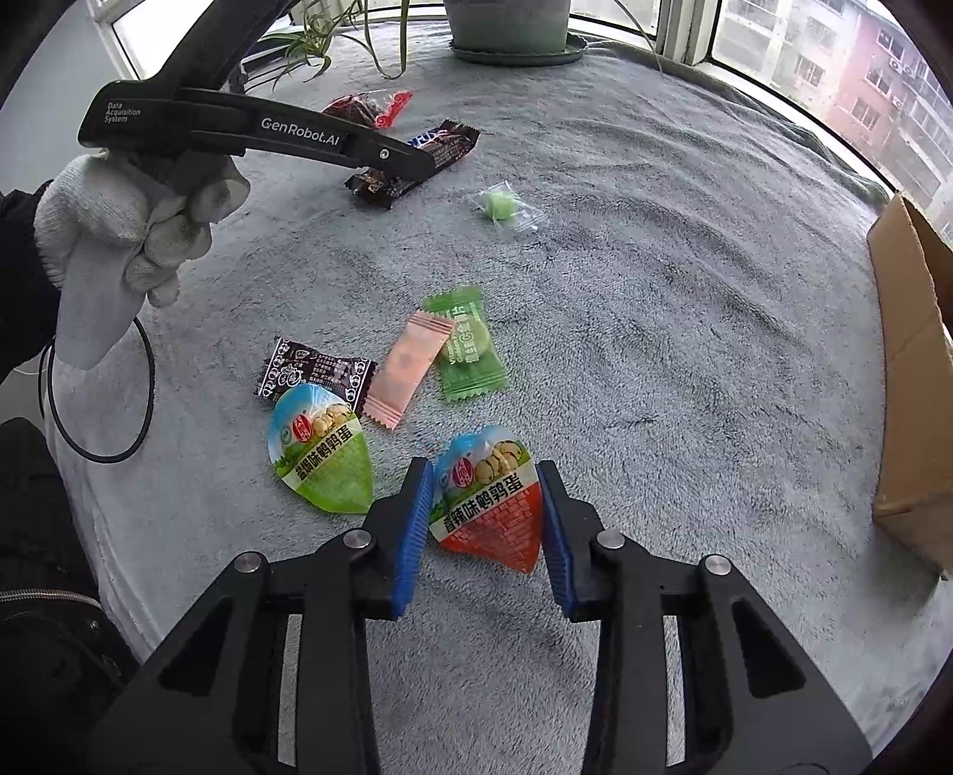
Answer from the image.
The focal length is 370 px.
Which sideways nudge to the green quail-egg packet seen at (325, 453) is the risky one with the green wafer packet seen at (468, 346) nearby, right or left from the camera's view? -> right
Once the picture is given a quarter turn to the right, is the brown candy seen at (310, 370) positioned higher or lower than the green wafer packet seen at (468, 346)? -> higher
